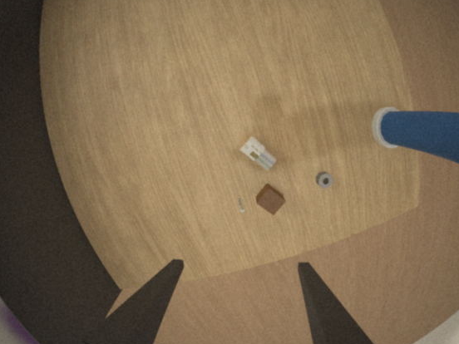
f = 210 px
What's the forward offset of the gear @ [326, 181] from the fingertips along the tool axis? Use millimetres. 299 mm
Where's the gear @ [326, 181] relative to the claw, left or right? right
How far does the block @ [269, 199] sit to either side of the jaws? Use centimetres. right by 3.0 cm
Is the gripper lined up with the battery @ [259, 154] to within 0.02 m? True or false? false
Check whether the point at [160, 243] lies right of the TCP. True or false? false
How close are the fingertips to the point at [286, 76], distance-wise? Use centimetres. 35.0 cm
